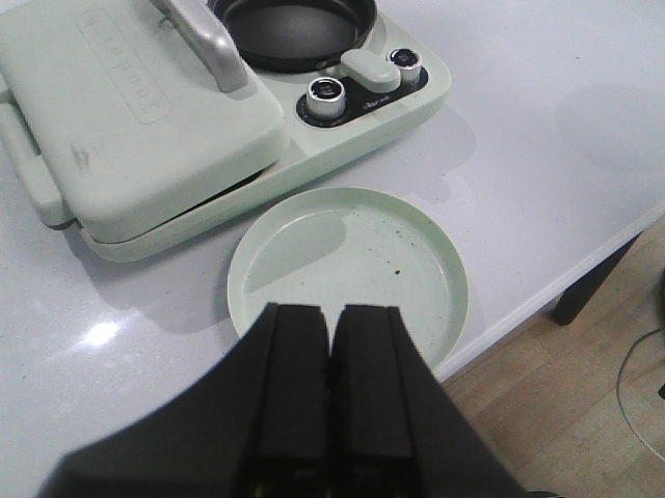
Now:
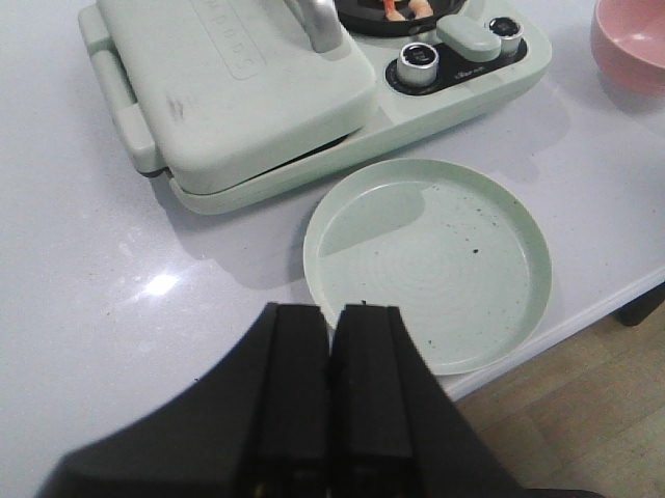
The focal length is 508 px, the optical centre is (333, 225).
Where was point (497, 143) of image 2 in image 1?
[410, 166]
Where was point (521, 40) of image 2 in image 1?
[421, 69]
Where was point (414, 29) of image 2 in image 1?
[320, 64]
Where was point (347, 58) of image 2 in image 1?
[254, 96]
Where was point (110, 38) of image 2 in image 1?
[9, 91]
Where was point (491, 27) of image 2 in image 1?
[393, 58]
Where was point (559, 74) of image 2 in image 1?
[462, 97]
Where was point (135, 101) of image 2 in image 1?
[38, 153]
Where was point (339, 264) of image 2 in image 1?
[265, 298]
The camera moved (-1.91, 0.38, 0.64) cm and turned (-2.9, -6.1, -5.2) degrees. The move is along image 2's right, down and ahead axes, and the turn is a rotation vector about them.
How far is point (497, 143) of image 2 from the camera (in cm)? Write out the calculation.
Same point in image 1: (410, 166)
Lens distortion: small
Corrected for the turn = (410, 166) rotated by (2.9, 6.1, 5.2) degrees = (474, 148)
Shift in x = 474 − 497 = -23 px
Pixels from centre = 474 − 333 = 141 px
Depth = (focal length × move right − pixels from centre × move ahead) / shift = (508 × (-1.91) − 141 × 0.64) / (-23) = (-970.28 − 90.24) / (-23) = -1060.52 / (-23) = 46.1 cm
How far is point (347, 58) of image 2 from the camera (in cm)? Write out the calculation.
Same point in image 1: (254, 96)
Lens distortion: small
Corrected for the turn = (254, 96) rotated by (2.9, 6.1, 5.2) degrees = (321, 65)
Shift in x = 321 − 347 = -26 px
Pixels from centre = 321 − 333 = -12 px
Depth = (focal length × move right − pixels from centre × move ahead) / shift = (508 × (-1.91) − (-12) × 0.64) / (-26) = (-970.28 − (-7.68)) / (-26) = -962.6 / (-26) = 37.0 cm
